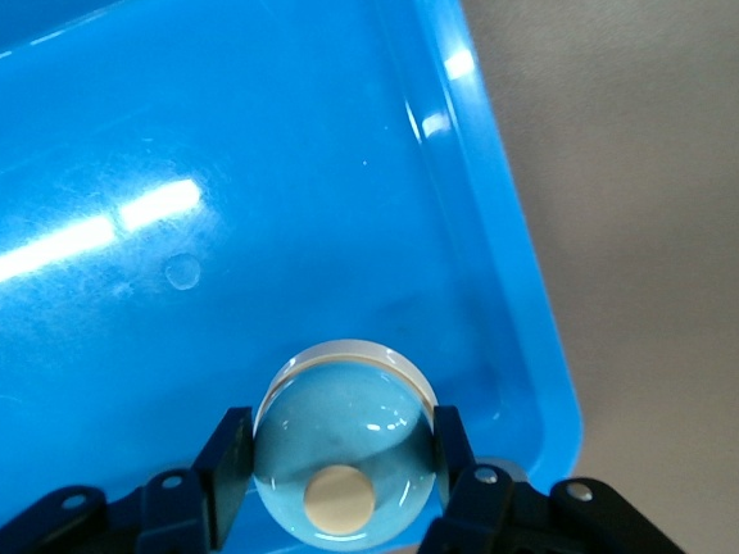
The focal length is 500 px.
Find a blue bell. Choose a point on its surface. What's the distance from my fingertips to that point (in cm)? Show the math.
Where the fingertips would meet: at (340, 428), depth ≈ 16.4 cm
Blue bell: at (345, 443), depth ≈ 13.6 cm
Ahead = object depth - fingertip depth = 13.6 - 16.4 = -2.8 cm
Right of the fingertips ≈ 0.3 cm
Down from the fingertips ≈ -0.6 cm
Distance = sqrt(ahead^2 + right^2 + down^2) = sqrt((-2.8)^2 + 0.3^2 + (-0.6)^2) = 2.9 cm
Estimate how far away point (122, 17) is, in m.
0.196
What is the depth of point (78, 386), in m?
0.226
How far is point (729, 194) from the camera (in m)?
0.203
